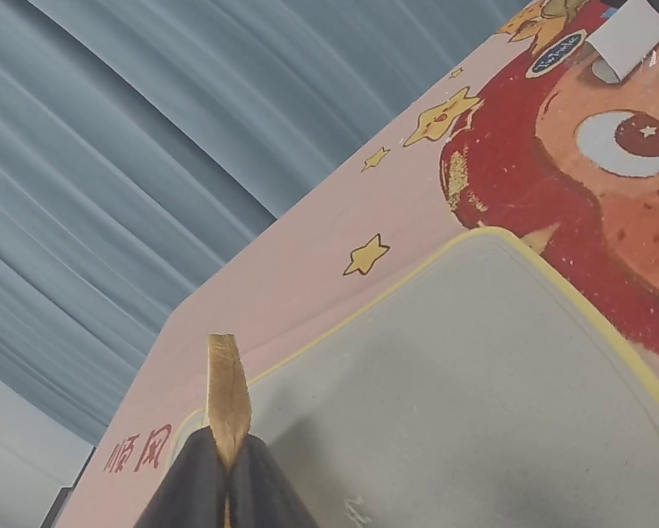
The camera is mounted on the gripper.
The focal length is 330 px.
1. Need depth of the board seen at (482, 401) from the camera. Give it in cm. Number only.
10.7
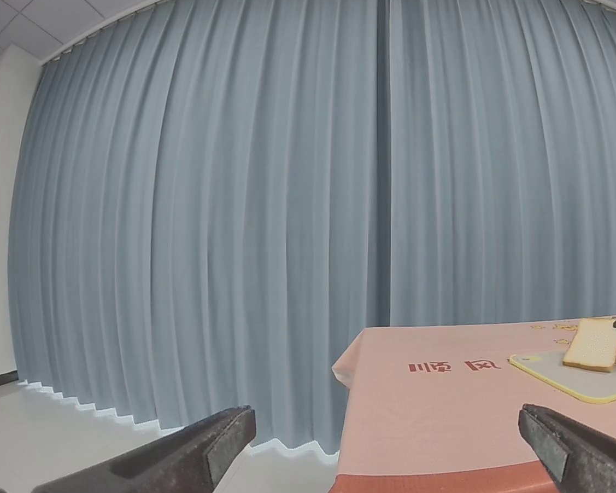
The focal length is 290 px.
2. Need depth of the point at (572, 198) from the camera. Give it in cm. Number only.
101.4
